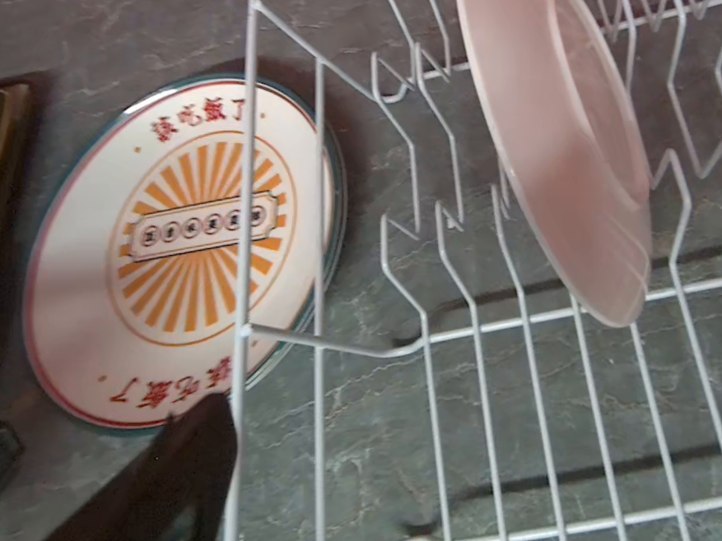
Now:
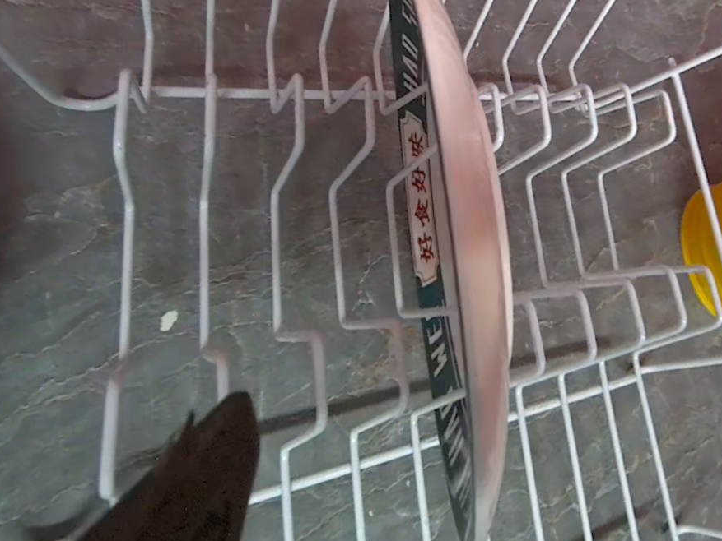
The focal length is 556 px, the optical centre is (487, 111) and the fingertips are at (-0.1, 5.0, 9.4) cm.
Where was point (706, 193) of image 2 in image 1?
out of view
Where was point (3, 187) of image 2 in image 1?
[359, 153]
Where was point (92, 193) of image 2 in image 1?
[402, 149]
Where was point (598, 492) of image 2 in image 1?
out of view
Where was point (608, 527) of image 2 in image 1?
out of view
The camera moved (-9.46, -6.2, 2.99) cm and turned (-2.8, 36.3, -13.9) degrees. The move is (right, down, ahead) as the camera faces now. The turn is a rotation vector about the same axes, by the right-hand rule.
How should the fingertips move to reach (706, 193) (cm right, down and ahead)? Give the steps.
In image 1: out of view, so can't triangulate
Depth ≈ 30.3 cm
Right of the camera ≈ 12.0 cm
Down from the camera ≈ 4.2 cm
Offset = (right, down, depth) - fingertips = (12.0, 4.2, 30.3) - (-0.1, 5.0, 9.4) = (12.1, -0.8, 20.9) cm
Between the fingers? no
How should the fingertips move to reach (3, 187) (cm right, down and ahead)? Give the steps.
In image 1: (359, 153)
Lens distortion: small
Without the rotation = (359, 153) rotated by (2.8, -36.3, 13.9) degrees = (-161, 33)
Disparity in x = -161 - 3 = -164 px
Pixels from centre = -161 - 487 = -648 px
Depth = (focal length × move right - pixels from centre × move ahead) / disparity = (556 × (-9.46) - (-648) × 2.99) / (-164) = (-5259.76 - (-1937.52)) / (-164) = -3322.24 / (-164) = 20.3 cm
Right of the camera ≈ -17.7 cm
Down from the camera ≈ 2.6 cm
Offset = (right, down, depth) - fingertips = (-17.7, 2.6, 20.3) - (-0.1, 5.0, 9.4) = (-17.6, -2.4, 10.9) cm
Between the fingers? no
